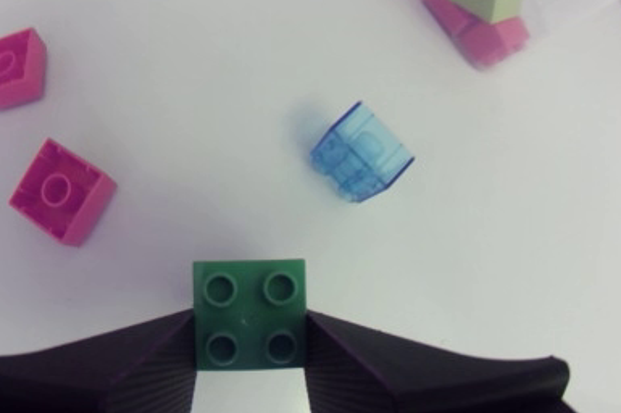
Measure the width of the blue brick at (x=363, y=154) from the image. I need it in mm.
30 mm or so.
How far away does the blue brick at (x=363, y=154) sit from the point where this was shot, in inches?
Depth: 5.1 in.
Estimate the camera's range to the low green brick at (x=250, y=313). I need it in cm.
Approximately 9.9 cm.
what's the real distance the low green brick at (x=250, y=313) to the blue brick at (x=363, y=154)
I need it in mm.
My estimate is 72 mm.
